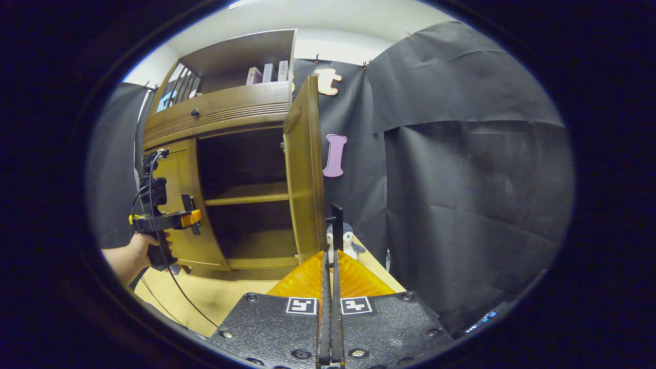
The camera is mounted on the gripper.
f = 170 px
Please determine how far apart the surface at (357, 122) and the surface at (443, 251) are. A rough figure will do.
about 1033 millimeters
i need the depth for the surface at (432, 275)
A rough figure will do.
about 586 millimeters
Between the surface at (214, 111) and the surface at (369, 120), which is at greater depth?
the surface at (369, 120)
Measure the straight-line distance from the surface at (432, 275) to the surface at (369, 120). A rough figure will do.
about 1163 millimeters
